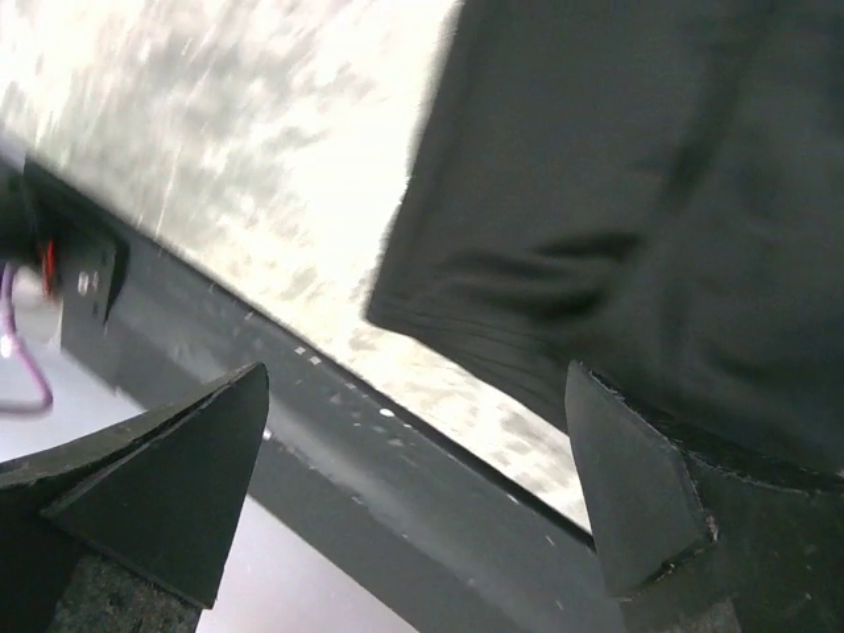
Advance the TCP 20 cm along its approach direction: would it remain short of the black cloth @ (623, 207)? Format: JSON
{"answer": false}

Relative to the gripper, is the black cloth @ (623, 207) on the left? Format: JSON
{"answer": false}

